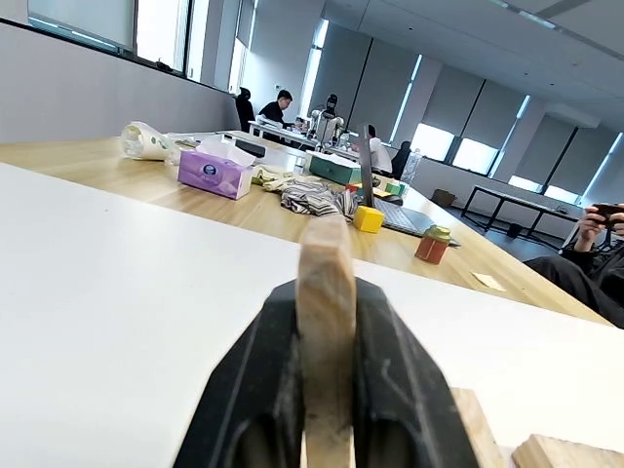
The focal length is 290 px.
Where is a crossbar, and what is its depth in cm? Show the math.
Position in the image: (327, 292)
Opposite edges: (299, 341), (353, 341)
Span in pixels = 353 - 299 = 54 px
Real span: about 1.2 cm
Depth = focal length * real span / span in pixels = 290 * 1.2 / 54 = 6.4 cm
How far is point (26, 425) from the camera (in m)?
0.143
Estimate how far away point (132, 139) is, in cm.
64.9
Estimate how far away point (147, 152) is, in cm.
64.3
